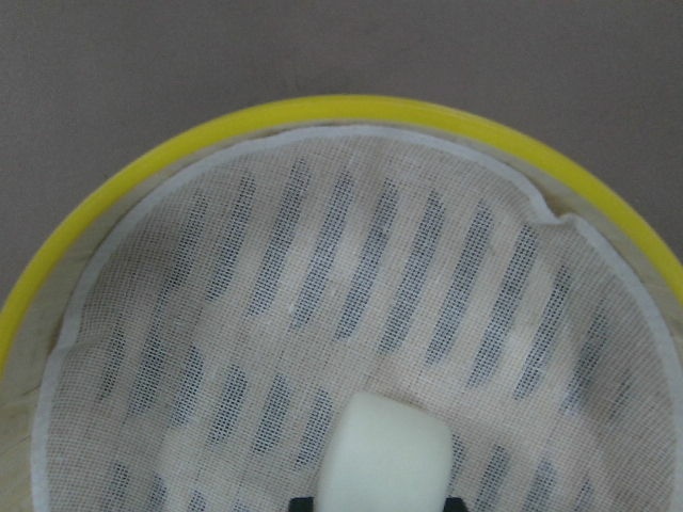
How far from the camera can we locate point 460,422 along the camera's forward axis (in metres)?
0.167

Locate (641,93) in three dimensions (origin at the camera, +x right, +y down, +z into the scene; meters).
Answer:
(0.106, -0.058, 0.174)

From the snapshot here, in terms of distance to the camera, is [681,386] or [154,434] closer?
[681,386]

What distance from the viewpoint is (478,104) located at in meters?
0.179

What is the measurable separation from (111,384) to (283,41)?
138 mm

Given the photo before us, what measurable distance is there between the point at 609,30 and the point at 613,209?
0.255ft

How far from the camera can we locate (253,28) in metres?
0.184

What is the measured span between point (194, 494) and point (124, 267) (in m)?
0.086

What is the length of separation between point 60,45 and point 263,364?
0.146 meters

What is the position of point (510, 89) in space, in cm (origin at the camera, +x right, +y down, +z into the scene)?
(6.1, -6.1, 17.8)

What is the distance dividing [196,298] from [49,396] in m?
0.057

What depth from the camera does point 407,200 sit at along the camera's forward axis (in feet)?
0.540

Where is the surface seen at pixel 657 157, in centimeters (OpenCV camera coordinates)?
(11.2, -3.6, 17.5)

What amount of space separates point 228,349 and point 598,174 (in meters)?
0.146

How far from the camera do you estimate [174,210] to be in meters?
0.162

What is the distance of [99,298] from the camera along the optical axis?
0.546ft

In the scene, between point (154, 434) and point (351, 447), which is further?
point (154, 434)

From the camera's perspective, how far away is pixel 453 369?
16.7cm

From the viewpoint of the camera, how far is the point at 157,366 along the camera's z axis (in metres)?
0.177

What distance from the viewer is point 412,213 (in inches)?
6.53
